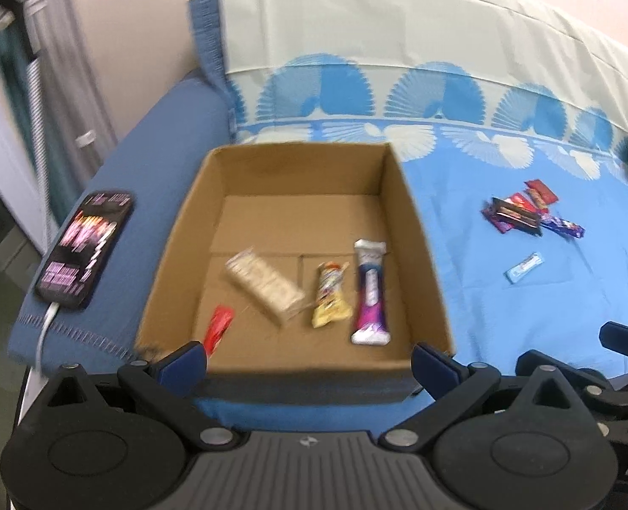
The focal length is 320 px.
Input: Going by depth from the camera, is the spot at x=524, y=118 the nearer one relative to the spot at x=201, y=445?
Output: no
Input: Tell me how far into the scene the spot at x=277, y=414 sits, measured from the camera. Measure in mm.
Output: 328
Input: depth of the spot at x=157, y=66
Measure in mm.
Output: 745
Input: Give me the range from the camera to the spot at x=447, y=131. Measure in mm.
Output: 702
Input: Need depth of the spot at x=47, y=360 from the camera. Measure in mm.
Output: 202
